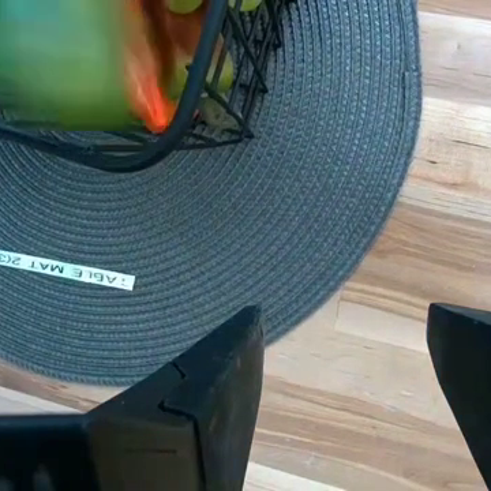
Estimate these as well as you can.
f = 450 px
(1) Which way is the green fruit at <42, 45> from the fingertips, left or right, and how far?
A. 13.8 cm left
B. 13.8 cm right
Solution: A. 13.8 cm left
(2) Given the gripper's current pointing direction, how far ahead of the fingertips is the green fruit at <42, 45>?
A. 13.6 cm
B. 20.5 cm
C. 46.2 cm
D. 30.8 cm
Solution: A. 13.6 cm
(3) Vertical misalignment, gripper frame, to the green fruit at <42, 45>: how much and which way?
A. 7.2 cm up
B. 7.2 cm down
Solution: A. 7.2 cm up
